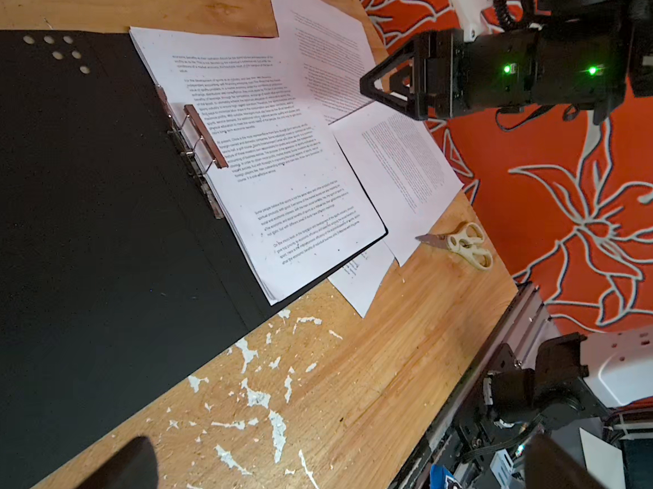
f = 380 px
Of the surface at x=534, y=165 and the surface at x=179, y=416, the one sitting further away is the surface at x=534, y=165.
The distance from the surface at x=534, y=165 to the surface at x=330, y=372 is 562 mm.
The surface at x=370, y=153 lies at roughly 573 mm from the camera.
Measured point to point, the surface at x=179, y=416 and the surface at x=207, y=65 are 350 mm apart.
